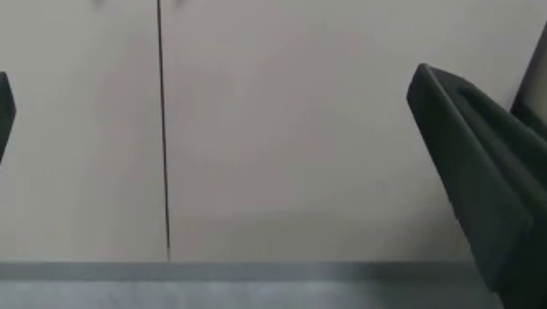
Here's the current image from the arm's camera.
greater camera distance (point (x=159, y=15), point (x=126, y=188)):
point (x=126, y=188)
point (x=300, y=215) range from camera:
718 millimeters
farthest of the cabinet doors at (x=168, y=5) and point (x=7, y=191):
point (x=7, y=191)
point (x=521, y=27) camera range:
576 millimeters
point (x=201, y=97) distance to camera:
578 millimeters
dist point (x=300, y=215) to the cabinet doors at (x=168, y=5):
333 millimeters
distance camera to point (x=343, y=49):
563 millimeters
